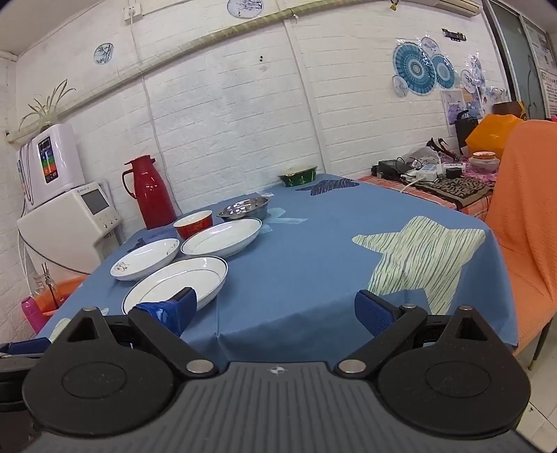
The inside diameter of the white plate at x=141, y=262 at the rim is 17.0 centimeters.
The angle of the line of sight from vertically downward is 72 degrees.
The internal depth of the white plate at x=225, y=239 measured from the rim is 2.4 centimeters.
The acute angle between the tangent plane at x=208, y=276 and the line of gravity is 80 degrees.
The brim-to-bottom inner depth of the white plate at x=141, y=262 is 2.9 centimeters.
